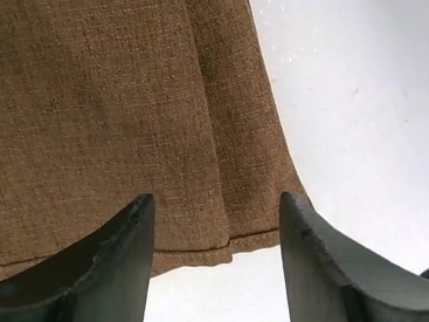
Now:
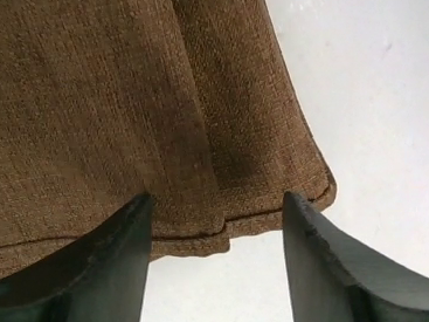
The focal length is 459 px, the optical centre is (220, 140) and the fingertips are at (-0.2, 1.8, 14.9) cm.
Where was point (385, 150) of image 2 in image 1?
[355, 174]
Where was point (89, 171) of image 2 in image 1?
[122, 196]
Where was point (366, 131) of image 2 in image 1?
[340, 158]
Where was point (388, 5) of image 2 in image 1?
[355, 58]
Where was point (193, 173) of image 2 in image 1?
[208, 198]
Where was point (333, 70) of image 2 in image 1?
[314, 110]
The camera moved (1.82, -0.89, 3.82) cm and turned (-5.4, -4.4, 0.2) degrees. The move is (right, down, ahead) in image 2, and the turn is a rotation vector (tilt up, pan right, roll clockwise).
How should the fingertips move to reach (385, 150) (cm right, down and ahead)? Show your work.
In image 1: (355, 174)
Lens distortion: small
Corrected for the turn = (355, 174) rotated by (5.4, 4.4, -0.2) degrees = (394, 130)
Disparity in y = 130 - 150 = -20 px
Pixels from centre = 130 - 140 = -10 px
Depth = (focal length * move down - pixels from centre * move ahead) / disparity = (459 * (-0.89) - (-10) * 3.82) / (-20) = (-408.51 - (-38.2)) / (-20) = -370.31 / (-20) = 18.5 cm
Right of the camera = (x - centre x) * depth / focal length = (385 - 220) * 18.5 / 459 = 6.7 cm
Down from the camera = (y - centre y) * depth / focal length = (150 - 140) * 18.5 / 459 = 0.4 cm
Offset = (right, down, depth) - fingertips = (6.7, 0.4, 18.5) - (-0.2, 1.8, 14.9) = (6.9, -1.4, 3.6) cm
Between the fingers? no
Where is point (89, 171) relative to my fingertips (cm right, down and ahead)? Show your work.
In image 1: (122, 196)
Lens distortion: small
Corrected for the turn = (122, 196) rotated by (5.4, 4.4, -0.2) degrees = (159, 152)
Disparity in x = 159 - 89 = 70 px
Pixels from centre = 159 - 220 = -61 px
Depth = (focal length * move right - pixels from centre * move ahead) / disparity = (459 * 1.82 - (-61) * 3.82) / 70 = (835.38 - (-233.02)) / 70 = 1068.4 / 70 = 15.3 cm
Right of the camera = (x - centre x) * depth / focal length = (89 - 220) * 15.3 / 459 = -4.4 cm
Down from the camera = (y - centre y) * depth / focal length = (171 - 140) * 15.3 / 459 = 1.0 cm
Offset = (right, down, depth) - fingertips = (-4.4, 1.0, 15.3) - (-0.2, 1.8, 14.9) = (-4.2, -0.8, 0.4) cm
Between the fingers? maybe
